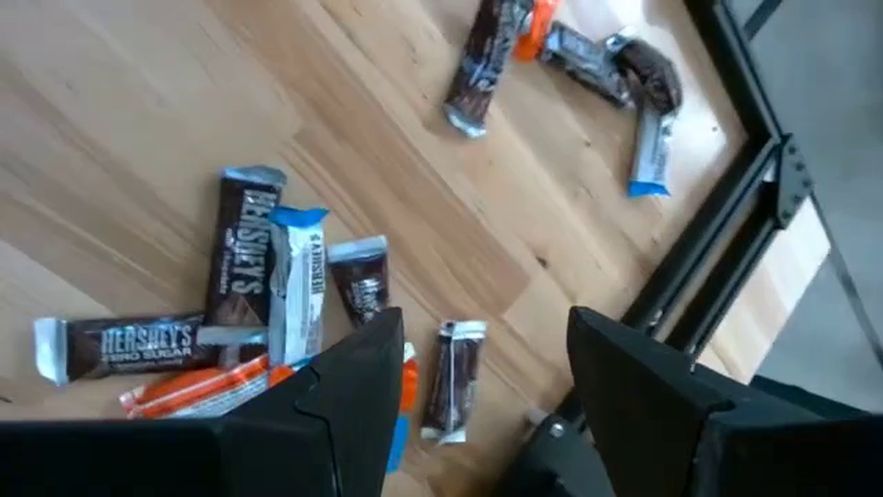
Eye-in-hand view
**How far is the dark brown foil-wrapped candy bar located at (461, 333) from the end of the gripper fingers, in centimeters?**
17.3 cm

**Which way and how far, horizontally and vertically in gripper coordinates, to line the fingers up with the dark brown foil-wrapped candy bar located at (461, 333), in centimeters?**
0.4 cm to the left, then 9.2 cm down

